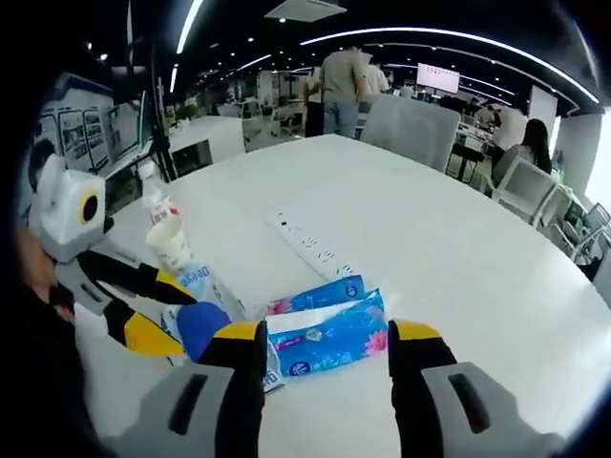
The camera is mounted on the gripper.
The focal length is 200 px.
Estimate how far point 388,148 lies from point 420,272 in the physical scene.
Answer: Around 805 mm, point to point.
How much farther into the scene does the cup near 173,243 lie than the tissue pack near 325,329?
Answer: Close to 41 mm.
Distance from camera: which is greater, point 388,148 or point 181,158?
Answer: That's point 181,158.
Which is the far one, point 210,121 or point 244,217?
Answer: Point 210,121 is the more distant one.
Estimate depth: point 420,272.
Answer: It's roughly 308 mm from the lens.
From the camera, how far is point 254,219?
Answer: It's 405 mm away.
